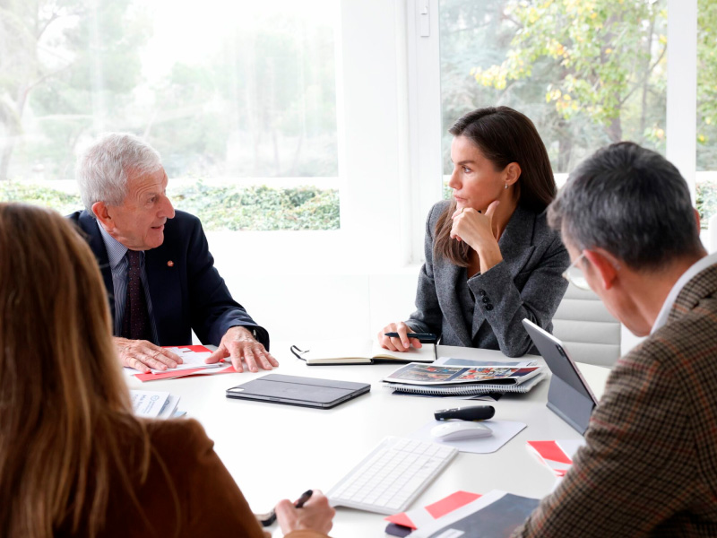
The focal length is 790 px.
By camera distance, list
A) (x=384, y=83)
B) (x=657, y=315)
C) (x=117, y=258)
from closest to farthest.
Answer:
1. (x=657, y=315)
2. (x=117, y=258)
3. (x=384, y=83)

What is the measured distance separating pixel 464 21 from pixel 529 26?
0.30 metres

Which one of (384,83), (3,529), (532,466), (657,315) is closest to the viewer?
(3,529)

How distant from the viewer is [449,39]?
12.1ft

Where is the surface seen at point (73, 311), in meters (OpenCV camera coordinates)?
(-0.33, 0.05, 0.95)

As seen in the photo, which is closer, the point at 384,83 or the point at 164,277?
the point at 164,277

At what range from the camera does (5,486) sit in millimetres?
902

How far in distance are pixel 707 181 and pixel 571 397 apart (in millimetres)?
2249

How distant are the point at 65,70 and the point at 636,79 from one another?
2792 mm

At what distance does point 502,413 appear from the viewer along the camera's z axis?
1.83 meters

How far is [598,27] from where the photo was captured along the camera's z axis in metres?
3.51

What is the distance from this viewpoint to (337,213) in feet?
13.0

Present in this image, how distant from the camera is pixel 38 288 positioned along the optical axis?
0.93 meters

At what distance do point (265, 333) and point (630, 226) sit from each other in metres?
1.67

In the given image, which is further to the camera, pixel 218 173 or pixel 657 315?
pixel 218 173

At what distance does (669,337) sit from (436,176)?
9.34 ft

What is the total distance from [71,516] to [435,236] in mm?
1957

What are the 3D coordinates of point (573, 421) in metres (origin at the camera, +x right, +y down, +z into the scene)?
(0.47, 0.34, 1.72)

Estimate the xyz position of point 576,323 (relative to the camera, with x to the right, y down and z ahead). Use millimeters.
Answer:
(808, 201, 2898)

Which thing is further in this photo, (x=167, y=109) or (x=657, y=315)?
(x=167, y=109)

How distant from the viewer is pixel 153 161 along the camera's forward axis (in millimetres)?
2653

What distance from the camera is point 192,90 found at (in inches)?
157

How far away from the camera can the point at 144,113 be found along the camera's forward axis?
404 cm
